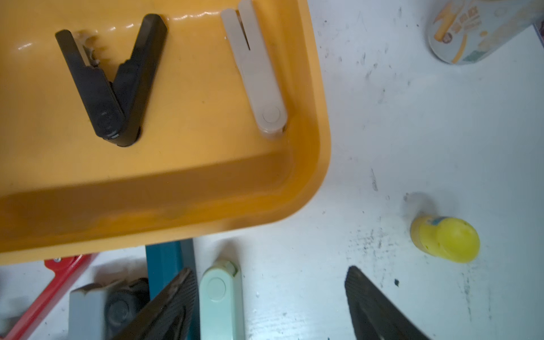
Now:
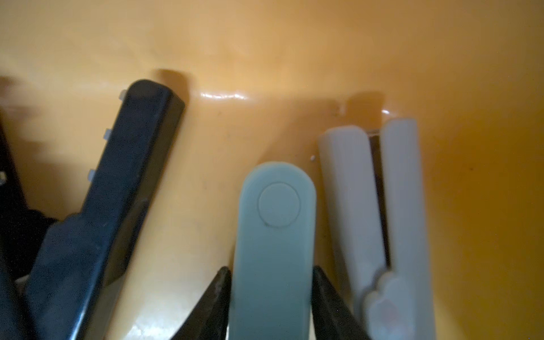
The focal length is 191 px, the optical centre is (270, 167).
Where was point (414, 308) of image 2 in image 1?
[260, 60]
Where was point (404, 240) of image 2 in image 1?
[253, 39]
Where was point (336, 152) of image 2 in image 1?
[224, 19]
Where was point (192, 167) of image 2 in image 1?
[172, 52]
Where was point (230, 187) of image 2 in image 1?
[189, 56]
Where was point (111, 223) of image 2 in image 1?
[141, 60]
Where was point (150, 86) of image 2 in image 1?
[151, 15]
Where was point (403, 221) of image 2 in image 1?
[251, 33]
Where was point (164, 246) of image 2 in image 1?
[163, 86]
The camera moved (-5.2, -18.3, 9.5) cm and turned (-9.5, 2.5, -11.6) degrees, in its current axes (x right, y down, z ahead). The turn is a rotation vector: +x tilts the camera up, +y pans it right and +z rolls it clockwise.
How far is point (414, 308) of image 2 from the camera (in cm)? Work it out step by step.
Match in image 1: (260, 60)
Lens distortion: small, but non-square pixels can throw off triangulation
Depth by eye ≈ 7.7 cm
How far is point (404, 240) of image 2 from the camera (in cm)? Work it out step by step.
Match in image 1: (253, 39)
Lens distortion: small, but non-square pixels can throw off triangulation
Depth by eye ≈ 7.8 cm
